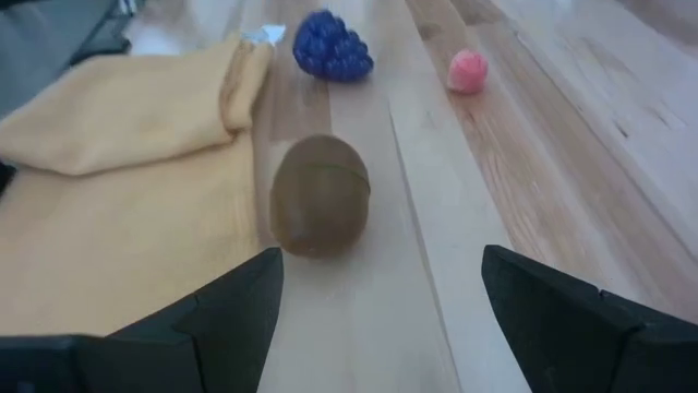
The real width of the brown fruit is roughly 4.9 centimetres.
